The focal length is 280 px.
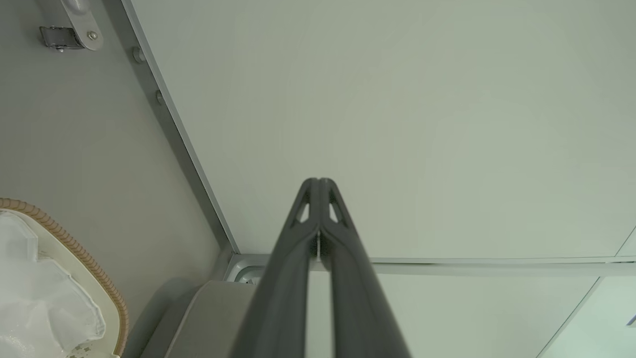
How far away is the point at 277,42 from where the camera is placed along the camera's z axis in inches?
20.45

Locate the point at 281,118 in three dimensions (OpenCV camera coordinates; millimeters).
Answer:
(-81, -135, 614)

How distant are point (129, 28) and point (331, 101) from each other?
483 mm

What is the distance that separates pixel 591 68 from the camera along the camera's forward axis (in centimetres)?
47.2

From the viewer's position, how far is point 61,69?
446mm

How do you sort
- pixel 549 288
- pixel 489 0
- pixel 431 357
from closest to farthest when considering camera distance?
pixel 489 0 < pixel 549 288 < pixel 431 357

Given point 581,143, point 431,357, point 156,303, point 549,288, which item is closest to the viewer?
point 581,143

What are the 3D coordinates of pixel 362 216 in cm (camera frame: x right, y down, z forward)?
(12.2, 10.1, 76.6)

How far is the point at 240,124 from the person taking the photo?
0.636 metres

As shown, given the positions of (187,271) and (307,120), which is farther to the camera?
(187,271)

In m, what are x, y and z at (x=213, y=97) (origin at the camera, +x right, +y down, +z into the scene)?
(-0.230, -0.180, 0.601)

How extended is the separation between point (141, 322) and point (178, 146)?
441 mm

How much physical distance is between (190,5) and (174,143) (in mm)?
365

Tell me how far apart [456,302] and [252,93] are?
3.053 ft

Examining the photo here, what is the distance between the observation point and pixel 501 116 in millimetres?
547

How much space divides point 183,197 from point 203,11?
49.0cm

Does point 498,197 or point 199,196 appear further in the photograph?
point 199,196

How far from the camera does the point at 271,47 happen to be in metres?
0.526

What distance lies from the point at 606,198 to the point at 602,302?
18.94 inches

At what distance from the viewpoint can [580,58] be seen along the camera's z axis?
1.527 feet

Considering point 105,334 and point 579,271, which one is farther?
point 579,271

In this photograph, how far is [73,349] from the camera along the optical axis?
384 millimetres

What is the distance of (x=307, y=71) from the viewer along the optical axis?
0.546m
